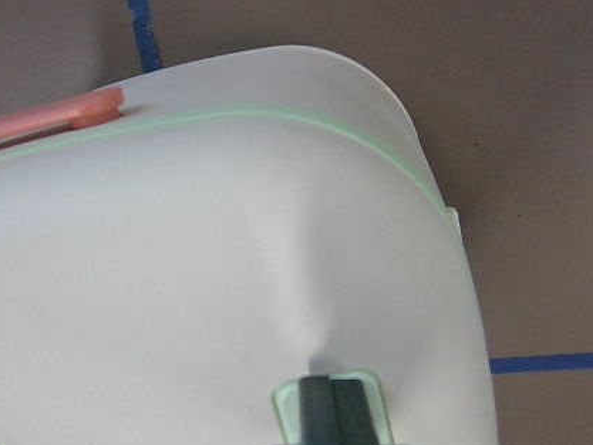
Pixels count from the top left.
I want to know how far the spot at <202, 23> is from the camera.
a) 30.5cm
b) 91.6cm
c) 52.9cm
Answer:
a
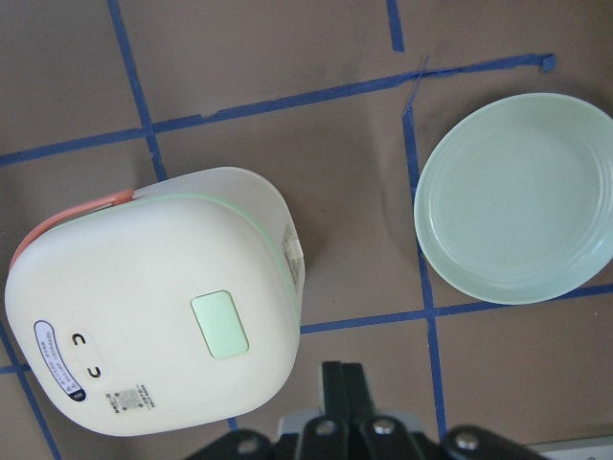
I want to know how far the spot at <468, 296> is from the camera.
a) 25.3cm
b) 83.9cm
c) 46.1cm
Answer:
c
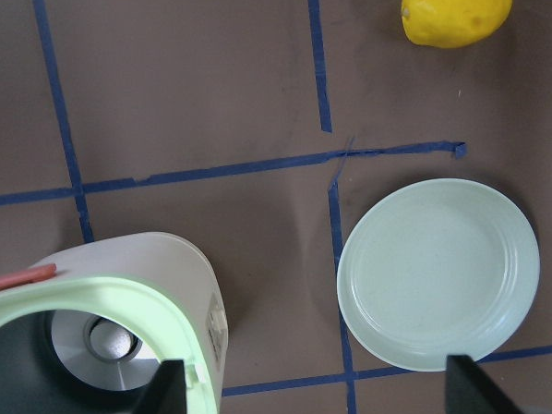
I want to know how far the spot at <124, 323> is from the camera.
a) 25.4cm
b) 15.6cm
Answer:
a
